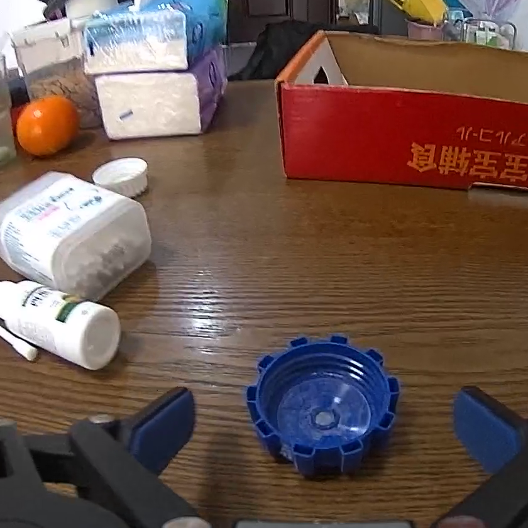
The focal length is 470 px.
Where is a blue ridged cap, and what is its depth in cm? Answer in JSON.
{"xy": [323, 401], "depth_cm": 16.5}
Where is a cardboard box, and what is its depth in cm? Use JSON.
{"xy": [368, 109], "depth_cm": 28.4}
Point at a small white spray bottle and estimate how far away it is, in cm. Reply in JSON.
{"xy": [78, 330], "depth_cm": 17.4}
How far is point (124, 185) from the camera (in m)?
0.30
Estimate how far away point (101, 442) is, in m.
0.08
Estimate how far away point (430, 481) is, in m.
0.15
